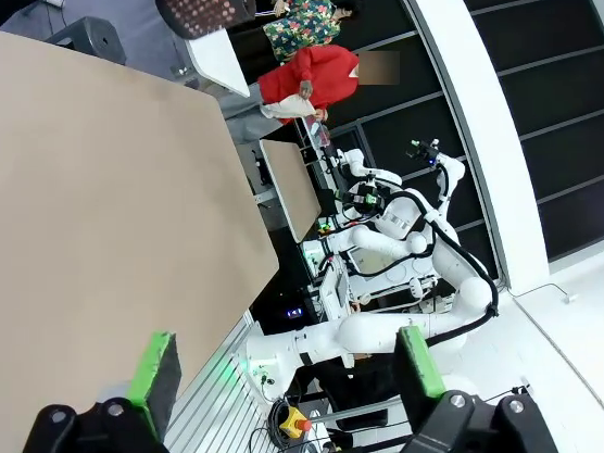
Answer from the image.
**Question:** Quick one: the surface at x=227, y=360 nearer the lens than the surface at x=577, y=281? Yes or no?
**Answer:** Yes

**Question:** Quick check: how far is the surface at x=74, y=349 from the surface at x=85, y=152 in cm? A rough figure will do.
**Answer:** 29 centimeters

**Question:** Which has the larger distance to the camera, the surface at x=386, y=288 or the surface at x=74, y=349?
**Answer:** The surface at x=386, y=288

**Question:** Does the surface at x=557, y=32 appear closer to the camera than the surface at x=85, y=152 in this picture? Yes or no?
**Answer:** No

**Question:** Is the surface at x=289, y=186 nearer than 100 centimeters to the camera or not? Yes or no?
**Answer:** No

